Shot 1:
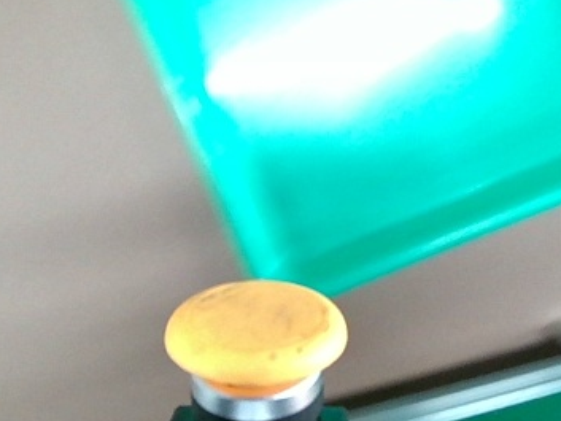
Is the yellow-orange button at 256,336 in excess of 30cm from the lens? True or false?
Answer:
false
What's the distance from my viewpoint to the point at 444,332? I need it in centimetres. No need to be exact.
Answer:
~36cm
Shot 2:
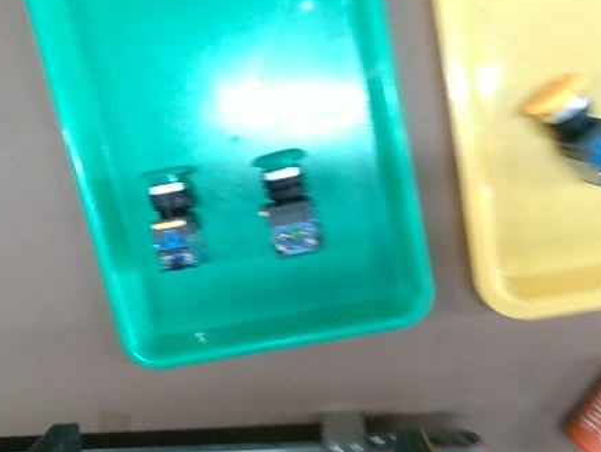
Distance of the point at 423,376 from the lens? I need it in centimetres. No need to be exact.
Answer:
~44cm
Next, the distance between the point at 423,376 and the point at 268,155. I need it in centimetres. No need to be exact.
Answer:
~22cm
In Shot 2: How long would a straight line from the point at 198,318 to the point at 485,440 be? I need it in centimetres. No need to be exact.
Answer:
~26cm
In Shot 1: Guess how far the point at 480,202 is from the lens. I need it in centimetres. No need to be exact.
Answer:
~34cm
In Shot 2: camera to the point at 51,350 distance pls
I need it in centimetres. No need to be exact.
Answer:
~46cm
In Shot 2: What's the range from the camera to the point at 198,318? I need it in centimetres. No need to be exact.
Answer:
~44cm
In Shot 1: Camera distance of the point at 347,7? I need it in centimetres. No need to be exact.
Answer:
~33cm
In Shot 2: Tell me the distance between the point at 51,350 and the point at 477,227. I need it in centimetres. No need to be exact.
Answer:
~37cm
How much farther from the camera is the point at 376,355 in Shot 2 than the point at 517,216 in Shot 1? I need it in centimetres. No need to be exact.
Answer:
12cm
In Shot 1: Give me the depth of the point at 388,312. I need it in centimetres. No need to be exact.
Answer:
~36cm
